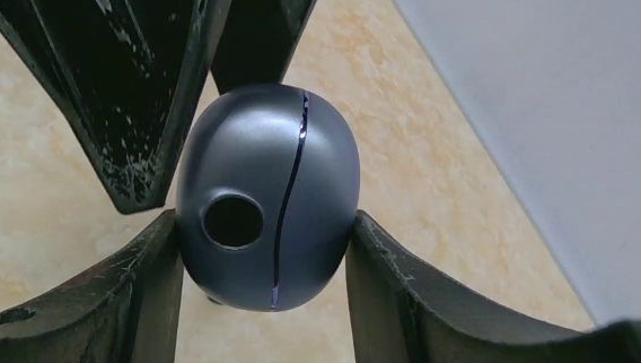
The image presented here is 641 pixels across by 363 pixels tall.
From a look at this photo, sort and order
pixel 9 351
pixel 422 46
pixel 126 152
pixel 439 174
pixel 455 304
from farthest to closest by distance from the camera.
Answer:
pixel 422 46, pixel 439 174, pixel 126 152, pixel 455 304, pixel 9 351

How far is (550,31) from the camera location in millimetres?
555

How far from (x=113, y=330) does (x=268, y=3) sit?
0.14m

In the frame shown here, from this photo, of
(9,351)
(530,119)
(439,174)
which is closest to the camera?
(9,351)

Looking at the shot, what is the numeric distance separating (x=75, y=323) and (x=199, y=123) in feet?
0.21

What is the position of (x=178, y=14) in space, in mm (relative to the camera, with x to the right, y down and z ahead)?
(-28, -33, 93)

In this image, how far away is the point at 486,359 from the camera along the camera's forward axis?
0.05m

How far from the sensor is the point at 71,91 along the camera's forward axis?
0.339ft

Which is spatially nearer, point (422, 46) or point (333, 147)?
point (333, 147)

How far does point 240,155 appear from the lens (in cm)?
11.3

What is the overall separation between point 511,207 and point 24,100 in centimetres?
53.5

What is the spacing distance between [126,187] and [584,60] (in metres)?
0.56

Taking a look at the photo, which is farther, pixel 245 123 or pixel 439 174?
pixel 439 174

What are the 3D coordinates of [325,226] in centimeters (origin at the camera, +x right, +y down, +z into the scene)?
(0.1, 1.1, 12.3)

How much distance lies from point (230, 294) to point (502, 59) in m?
0.56

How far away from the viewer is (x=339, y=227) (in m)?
0.12

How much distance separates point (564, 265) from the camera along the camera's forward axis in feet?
2.06

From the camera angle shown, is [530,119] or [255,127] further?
[530,119]

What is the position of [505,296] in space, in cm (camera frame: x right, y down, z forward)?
(19.8, 12.4, 55.1)

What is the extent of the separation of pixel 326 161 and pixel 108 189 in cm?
5.2

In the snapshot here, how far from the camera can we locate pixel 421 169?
55.6 cm

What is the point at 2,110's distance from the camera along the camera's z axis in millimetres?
345

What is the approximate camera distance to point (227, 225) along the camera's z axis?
0.12 metres
